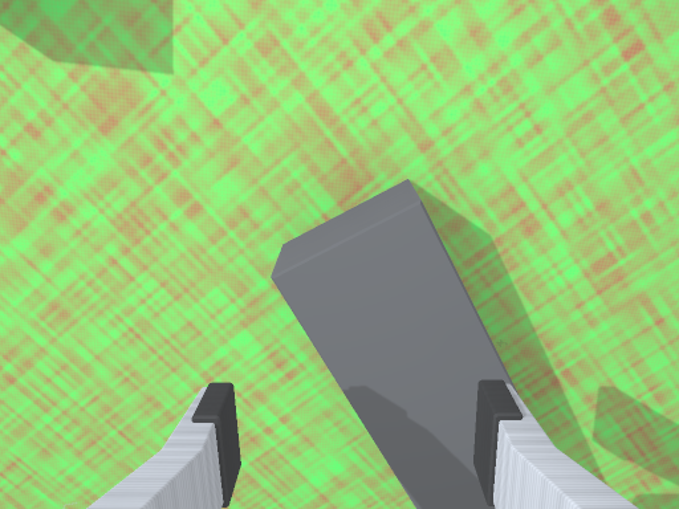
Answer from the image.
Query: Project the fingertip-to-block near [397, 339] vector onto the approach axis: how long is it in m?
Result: 0.039
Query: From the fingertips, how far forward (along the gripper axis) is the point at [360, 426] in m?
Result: 0.076
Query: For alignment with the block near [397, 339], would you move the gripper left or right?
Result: right
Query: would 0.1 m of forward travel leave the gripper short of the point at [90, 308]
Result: No
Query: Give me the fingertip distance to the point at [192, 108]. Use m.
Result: 0.119
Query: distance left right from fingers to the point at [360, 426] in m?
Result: 0.003 to the right
